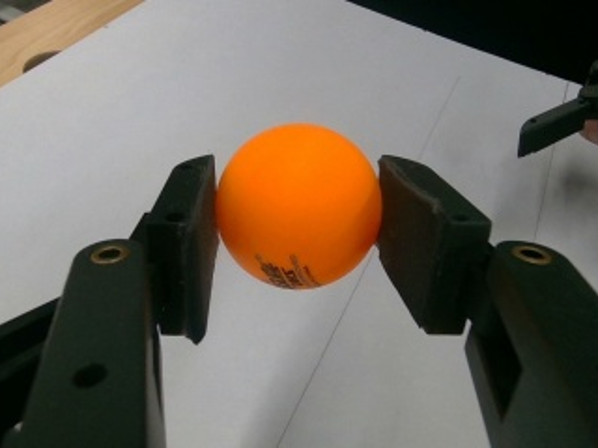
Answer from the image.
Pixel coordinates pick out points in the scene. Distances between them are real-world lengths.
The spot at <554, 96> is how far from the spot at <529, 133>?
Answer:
18.8cm
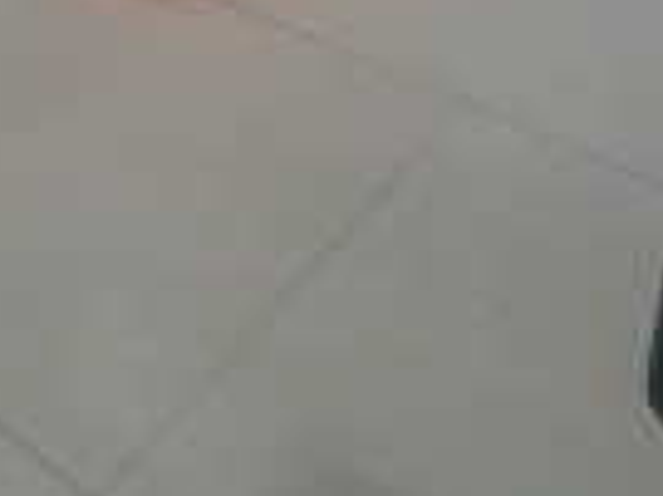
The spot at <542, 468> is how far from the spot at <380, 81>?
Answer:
7.6cm
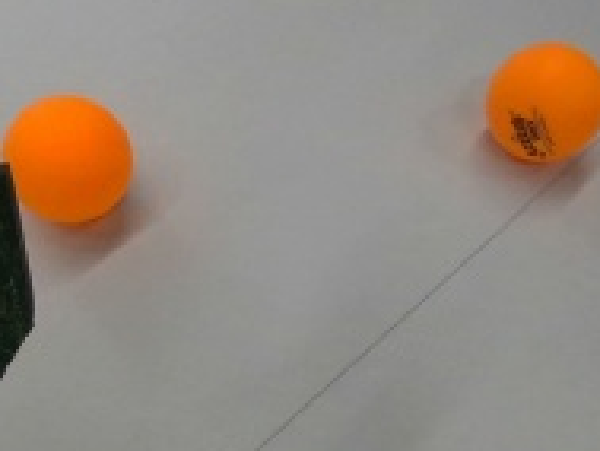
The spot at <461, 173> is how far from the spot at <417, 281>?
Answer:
5.1cm
